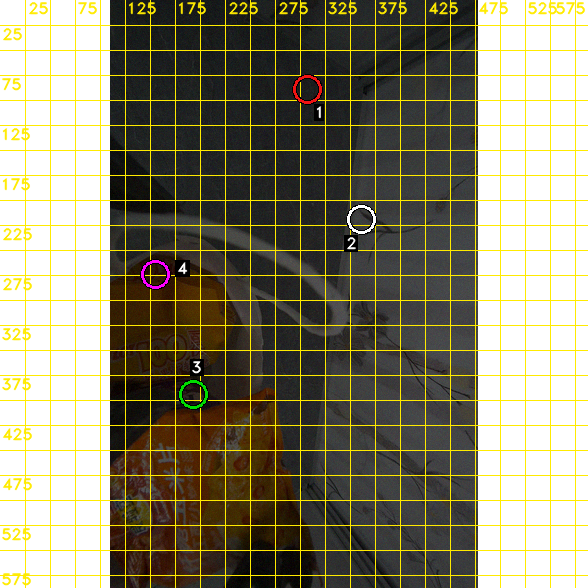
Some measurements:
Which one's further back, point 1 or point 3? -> Between point 1 and point 3, the object deeper in the scene is point 1.
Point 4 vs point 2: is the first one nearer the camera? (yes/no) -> yes
